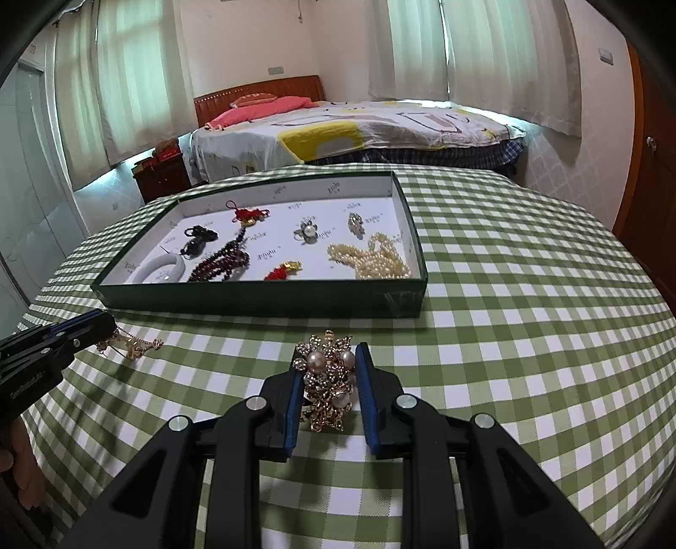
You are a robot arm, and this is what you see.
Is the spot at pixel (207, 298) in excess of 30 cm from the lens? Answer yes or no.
No.
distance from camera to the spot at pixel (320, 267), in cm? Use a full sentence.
The spot at pixel (320, 267) appears at a camera distance of 22.0 cm.
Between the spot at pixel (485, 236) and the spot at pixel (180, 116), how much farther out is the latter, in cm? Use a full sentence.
From the camera, the spot at pixel (180, 116) is more distant than the spot at pixel (485, 236) by 141.4 cm.
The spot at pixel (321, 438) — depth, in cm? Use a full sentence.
In this image, the depth of the spot at pixel (321, 438) is roughly 11.8 cm.
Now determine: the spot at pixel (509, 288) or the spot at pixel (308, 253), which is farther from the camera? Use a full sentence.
Ranking the spot at pixel (509, 288) and the spot at pixel (308, 253) by depth, the farther comes out as the spot at pixel (308, 253).
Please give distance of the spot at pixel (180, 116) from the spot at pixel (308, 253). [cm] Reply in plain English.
Straight-line distance, the spot at pixel (180, 116) to the spot at pixel (308, 253): 246.1 cm.
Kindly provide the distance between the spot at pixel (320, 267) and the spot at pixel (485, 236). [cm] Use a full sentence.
The spot at pixel (485, 236) lies at a distance from the spot at pixel (320, 267) of about 17.8 cm.
